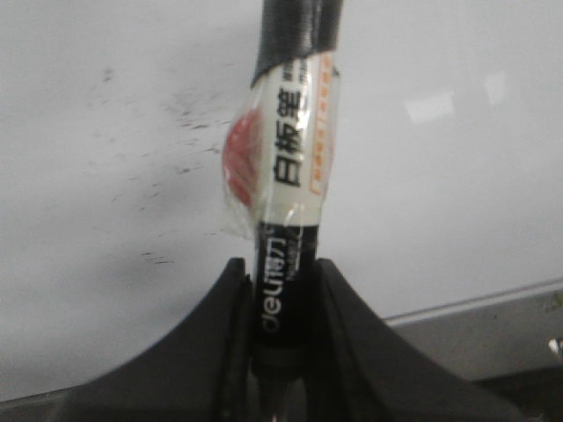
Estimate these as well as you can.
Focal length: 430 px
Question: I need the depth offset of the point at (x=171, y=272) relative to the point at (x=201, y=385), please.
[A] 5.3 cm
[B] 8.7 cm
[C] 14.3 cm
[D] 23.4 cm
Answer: D

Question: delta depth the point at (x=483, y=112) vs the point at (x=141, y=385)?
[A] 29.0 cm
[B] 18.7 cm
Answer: B

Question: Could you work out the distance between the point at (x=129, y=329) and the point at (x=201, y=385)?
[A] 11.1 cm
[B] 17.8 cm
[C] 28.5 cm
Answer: C

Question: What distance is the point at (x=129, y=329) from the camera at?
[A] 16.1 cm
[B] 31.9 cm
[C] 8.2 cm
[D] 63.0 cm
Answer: B

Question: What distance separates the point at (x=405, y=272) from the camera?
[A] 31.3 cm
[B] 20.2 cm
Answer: A

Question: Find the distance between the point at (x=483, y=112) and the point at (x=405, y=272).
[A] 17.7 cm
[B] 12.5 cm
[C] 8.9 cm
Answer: B

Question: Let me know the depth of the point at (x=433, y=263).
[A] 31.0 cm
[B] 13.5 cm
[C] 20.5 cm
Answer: A

